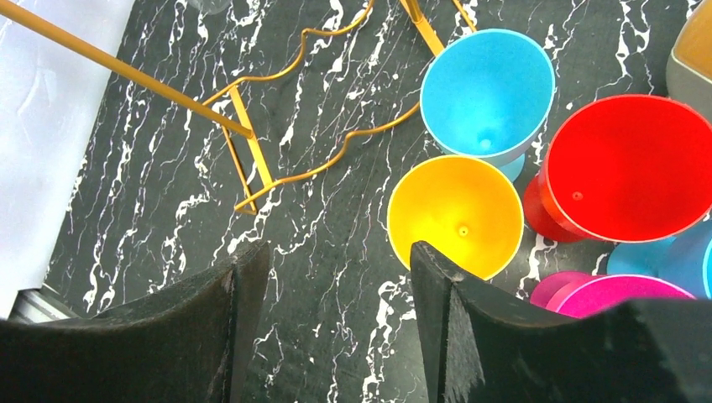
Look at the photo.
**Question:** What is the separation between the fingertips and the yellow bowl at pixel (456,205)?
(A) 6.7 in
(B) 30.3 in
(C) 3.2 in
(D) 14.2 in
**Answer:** A

